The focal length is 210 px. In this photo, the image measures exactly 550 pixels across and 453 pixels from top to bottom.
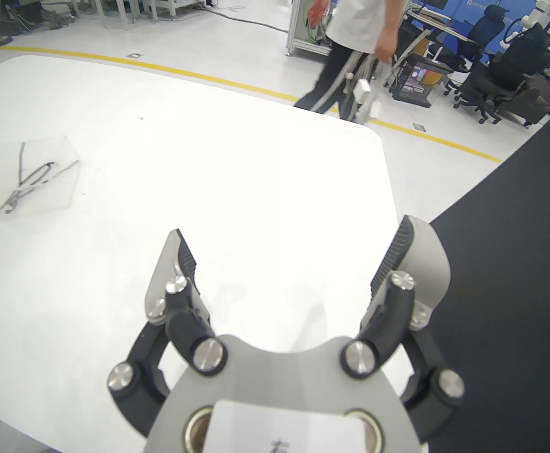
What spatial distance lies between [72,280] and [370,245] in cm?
35.9

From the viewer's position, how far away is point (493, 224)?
0.414m

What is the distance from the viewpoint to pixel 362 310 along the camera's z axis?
237mm

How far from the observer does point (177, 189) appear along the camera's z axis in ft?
0.929

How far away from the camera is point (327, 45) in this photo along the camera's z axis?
2525mm

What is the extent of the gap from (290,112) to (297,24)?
286.6 centimetres

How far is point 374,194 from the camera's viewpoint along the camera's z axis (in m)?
0.355

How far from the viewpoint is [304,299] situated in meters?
0.232

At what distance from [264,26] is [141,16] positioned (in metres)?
1.882

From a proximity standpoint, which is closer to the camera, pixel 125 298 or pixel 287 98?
pixel 125 298

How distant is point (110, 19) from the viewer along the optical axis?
241.6cm

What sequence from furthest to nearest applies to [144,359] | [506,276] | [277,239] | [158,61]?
[158,61], [506,276], [277,239], [144,359]

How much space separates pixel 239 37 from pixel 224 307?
366.3 centimetres

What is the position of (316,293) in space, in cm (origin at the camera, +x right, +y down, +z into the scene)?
(3.4, 8.5, 23.9)

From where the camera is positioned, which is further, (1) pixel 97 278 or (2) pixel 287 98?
(2) pixel 287 98

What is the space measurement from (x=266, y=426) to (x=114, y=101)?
0.549m

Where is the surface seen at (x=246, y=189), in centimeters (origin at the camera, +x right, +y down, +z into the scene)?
(-5.9, -4.5, 30.8)

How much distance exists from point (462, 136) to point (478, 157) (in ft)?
1.086

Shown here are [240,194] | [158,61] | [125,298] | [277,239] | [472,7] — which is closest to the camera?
[125,298]

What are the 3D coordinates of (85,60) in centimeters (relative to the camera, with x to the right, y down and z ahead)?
(-198.9, -155.8, 172.4)

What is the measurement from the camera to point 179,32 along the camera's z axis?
8.147 ft

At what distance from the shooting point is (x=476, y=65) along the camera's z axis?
246.1cm
